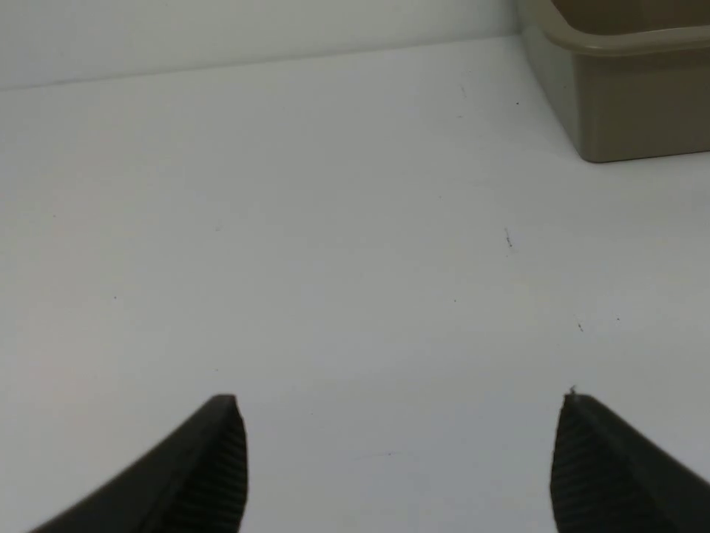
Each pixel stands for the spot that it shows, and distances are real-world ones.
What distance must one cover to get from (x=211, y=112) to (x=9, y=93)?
18.5 centimetres

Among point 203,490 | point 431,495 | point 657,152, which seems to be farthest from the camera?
point 657,152

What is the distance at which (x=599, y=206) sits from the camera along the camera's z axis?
37.6 cm

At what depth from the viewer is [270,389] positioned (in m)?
0.30

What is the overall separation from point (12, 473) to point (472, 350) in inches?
8.01

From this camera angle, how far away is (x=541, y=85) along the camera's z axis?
0.49 metres

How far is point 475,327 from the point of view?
1.039 ft

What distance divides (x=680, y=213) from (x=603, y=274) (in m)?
0.07

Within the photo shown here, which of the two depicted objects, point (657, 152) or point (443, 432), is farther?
point (657, 152)

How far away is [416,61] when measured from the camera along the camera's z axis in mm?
539

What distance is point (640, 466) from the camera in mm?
87

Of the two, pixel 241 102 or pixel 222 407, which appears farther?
pixel 241 102

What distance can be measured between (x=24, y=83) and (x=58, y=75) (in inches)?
1.15

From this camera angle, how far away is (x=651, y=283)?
326 mm

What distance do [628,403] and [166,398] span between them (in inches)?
7.96

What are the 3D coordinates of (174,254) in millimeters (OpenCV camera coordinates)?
(-102, -7, 384)

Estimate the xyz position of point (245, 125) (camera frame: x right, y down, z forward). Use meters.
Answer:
(-0.079, -0.102, 0.488)

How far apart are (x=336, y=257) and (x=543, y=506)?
0.569 ft

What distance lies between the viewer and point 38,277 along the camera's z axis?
0.38 meters

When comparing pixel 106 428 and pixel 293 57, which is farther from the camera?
pixel 293 57

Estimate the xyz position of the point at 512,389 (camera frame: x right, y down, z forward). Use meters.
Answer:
(0.069, 0.054, 0.288)

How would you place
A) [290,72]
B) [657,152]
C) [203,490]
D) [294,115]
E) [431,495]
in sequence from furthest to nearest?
[290,72] → [294,115] → [657,152] → [431,495] → [203,490]

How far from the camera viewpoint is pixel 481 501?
0.823 ft
